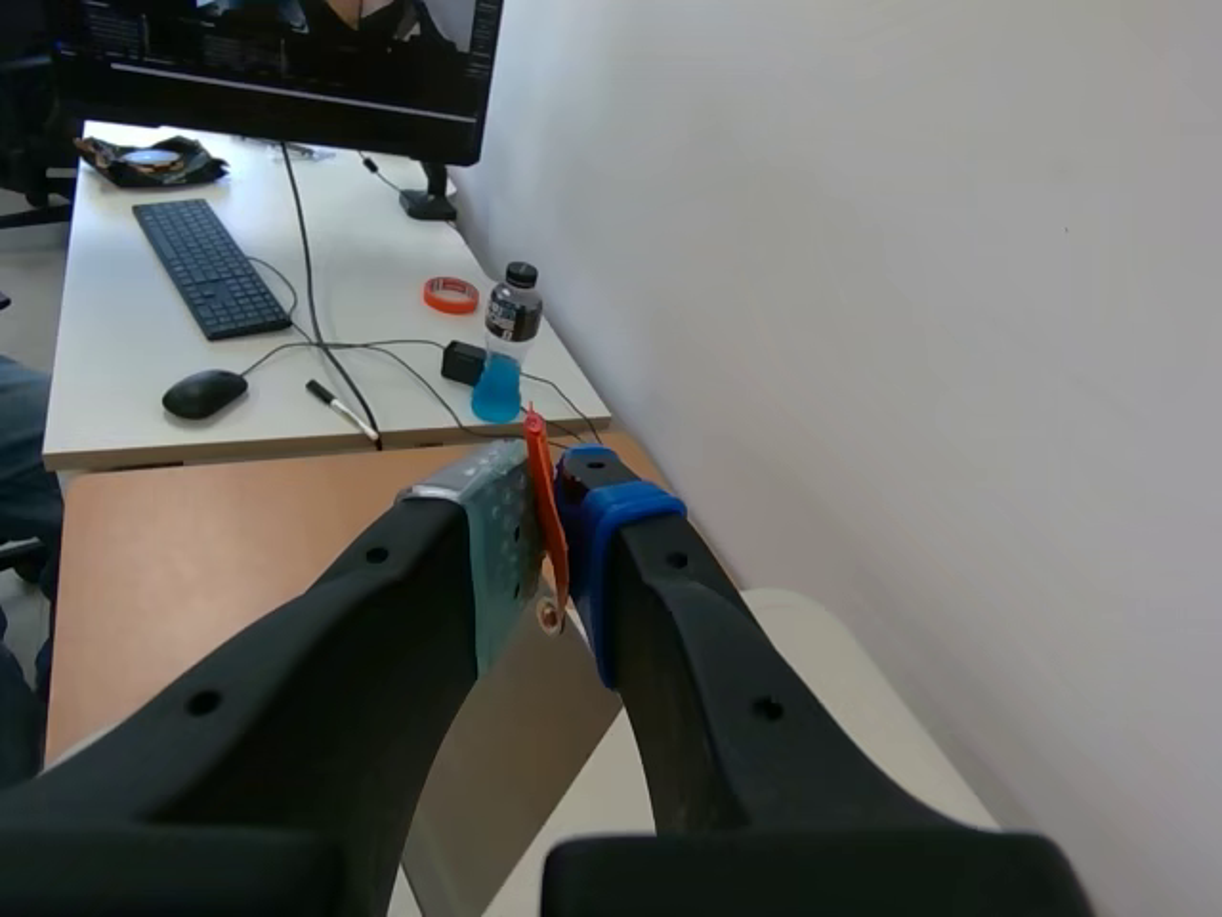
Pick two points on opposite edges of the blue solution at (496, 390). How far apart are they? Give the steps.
Physical size ≈ 9.3 cm
Opposite edges: (496, 354), (496, 421)
Size in the image = 421 - 354 = 67 px
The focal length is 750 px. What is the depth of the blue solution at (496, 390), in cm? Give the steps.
Distance = focal length × physical size / size in the image = 750 × 9.3 / 67 = 104.1 cm
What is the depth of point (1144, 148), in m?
0.51
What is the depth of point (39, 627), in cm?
126.7
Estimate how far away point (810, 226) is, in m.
0.78
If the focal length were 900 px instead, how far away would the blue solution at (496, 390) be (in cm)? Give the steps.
Distance = focal length × physical size / size in the image = 900 × 9.3 / 67 = 124.9 cm
